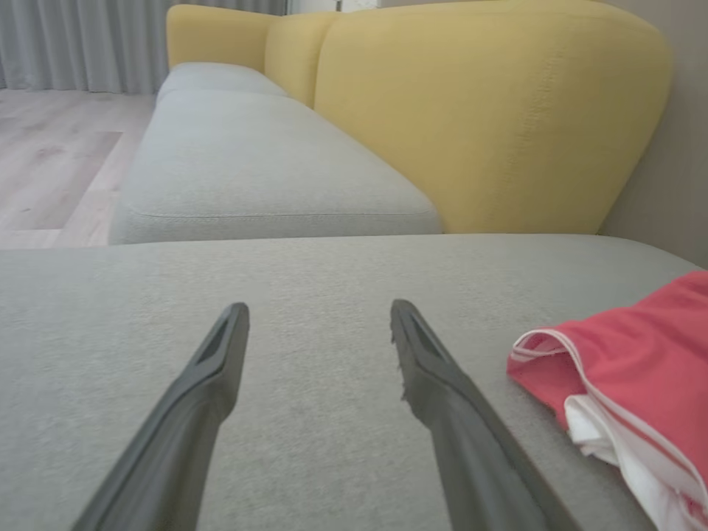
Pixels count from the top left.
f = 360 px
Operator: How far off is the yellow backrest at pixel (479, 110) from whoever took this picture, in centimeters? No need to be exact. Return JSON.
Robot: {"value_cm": 65}
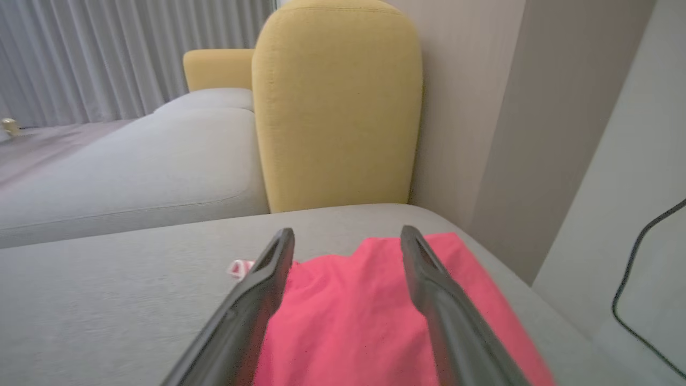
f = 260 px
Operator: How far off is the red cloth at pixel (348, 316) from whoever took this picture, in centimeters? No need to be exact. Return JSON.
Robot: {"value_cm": 18}
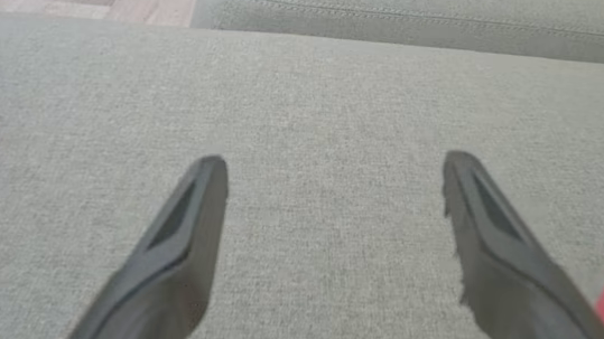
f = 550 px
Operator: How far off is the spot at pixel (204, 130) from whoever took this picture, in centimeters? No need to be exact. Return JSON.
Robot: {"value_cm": 30}
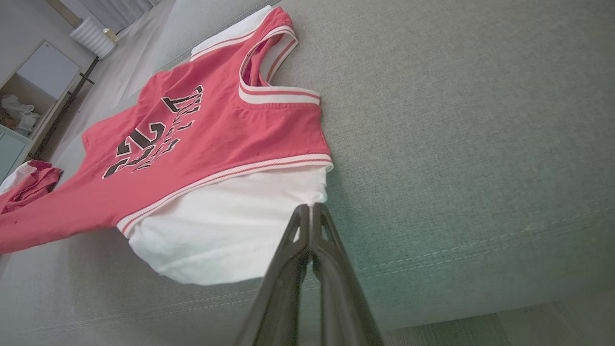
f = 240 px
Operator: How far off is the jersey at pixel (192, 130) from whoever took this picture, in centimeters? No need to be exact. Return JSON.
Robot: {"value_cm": 26}
